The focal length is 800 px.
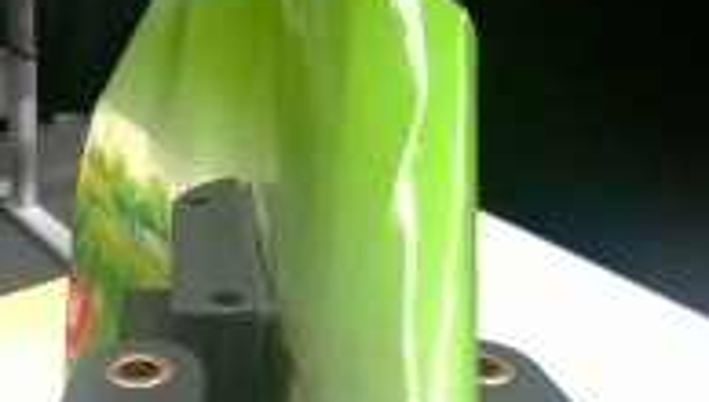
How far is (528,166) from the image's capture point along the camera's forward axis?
1294mm

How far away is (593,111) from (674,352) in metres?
0.780

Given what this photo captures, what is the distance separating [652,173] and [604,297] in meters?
0.681

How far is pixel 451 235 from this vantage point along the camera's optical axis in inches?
2.99

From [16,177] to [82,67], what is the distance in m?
0.674

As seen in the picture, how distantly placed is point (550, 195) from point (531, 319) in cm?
82.0

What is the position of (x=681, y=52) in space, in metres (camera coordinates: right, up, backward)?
(0.407, 0.184, -1.120)

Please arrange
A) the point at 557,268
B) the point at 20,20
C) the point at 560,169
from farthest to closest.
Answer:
the point at 20,20
the point at 560,169
the point at 557,268

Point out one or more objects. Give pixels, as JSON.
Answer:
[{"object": "green pouch", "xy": [349, 107]}]

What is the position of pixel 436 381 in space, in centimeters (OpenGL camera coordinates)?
(0.7, -1.6, -7.1)

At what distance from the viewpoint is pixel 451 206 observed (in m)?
0.077

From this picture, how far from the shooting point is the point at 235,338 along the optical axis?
8.2 cm

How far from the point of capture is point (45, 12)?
7.036 feet

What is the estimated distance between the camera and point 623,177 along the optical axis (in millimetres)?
1187

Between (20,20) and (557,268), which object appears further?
(20,20)

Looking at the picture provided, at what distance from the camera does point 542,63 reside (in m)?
1.263

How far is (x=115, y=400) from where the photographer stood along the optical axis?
67mm

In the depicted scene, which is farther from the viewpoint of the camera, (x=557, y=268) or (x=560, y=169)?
(x=560, y=169)
